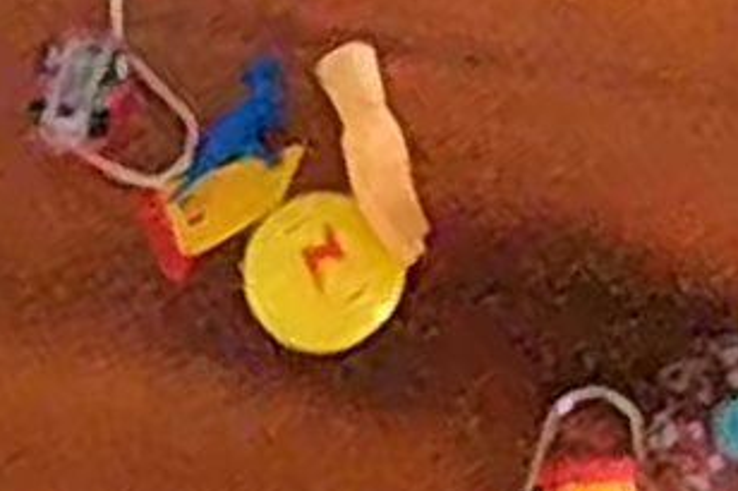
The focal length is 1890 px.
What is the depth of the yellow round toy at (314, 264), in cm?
60.8
